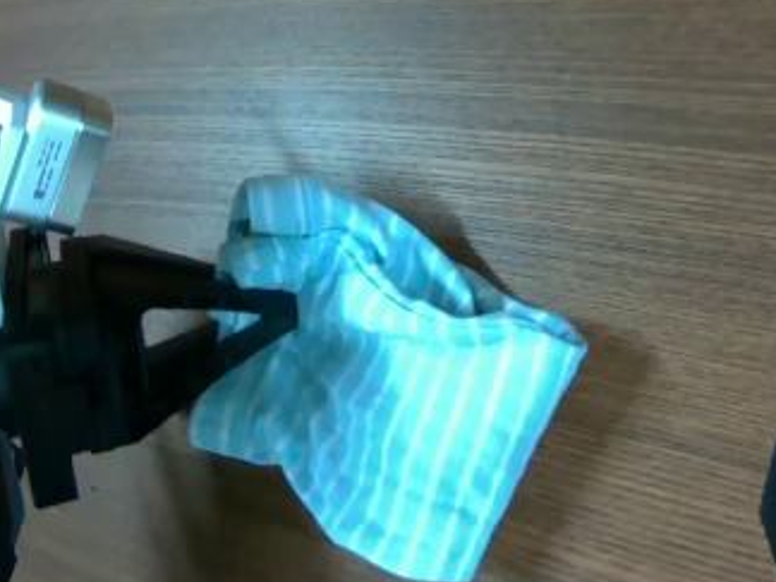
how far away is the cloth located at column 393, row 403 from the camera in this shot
27.3 cm

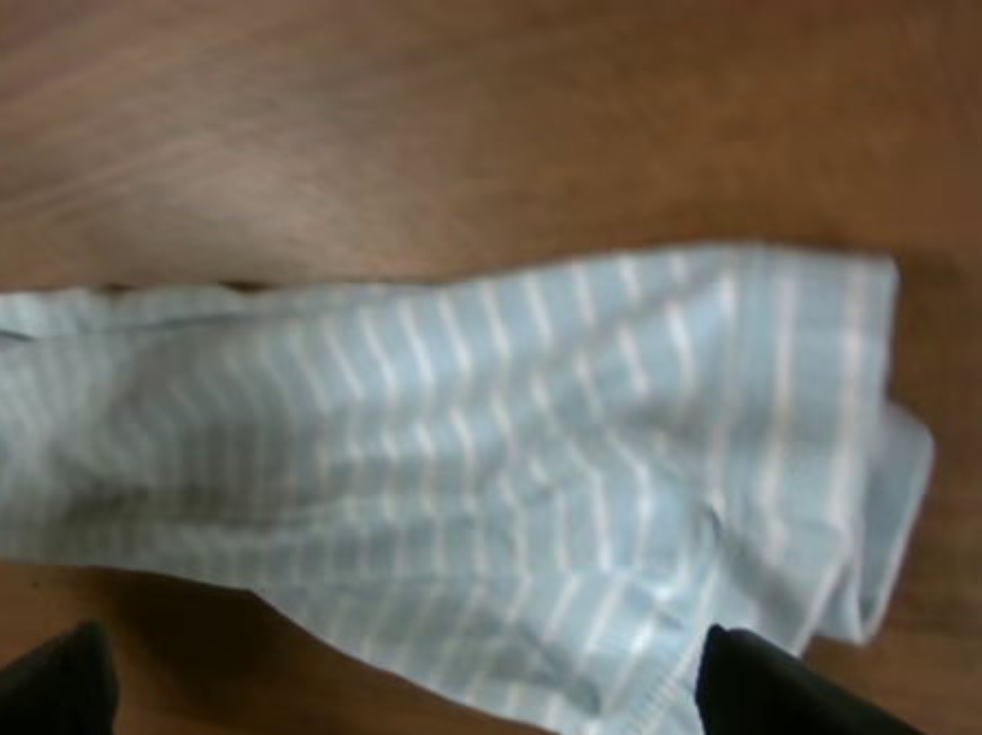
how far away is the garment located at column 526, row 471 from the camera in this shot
16.2 cm

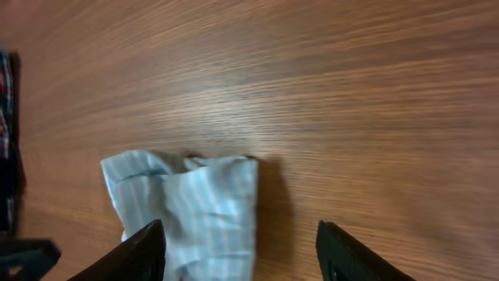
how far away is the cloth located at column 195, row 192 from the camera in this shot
17.3 cm

